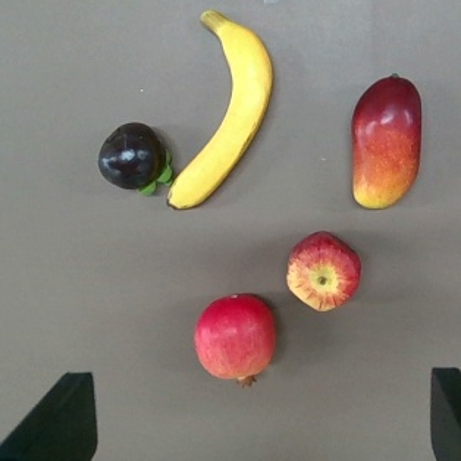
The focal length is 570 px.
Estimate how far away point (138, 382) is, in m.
0.599
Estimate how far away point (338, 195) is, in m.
0.564
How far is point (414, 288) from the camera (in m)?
0.573
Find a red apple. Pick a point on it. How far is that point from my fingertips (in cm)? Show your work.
Where the fingertips would meet: pixel (266, 383), depth ≈ 16.4 cm
Red apple: pixel (322, 275), depth ≈ 51.4 cm
Ahead = object depth - fingertip depth = 51.4 - 16.4 = 35.0 cm
Right of the fingertips ≈ 2.8 cm
Down from the fingertips ≈ 3.5 cm
Distance = √(ahead² + right² + down²) = √(35.0² + 2.8² + 3.5²) = 35.3 cm
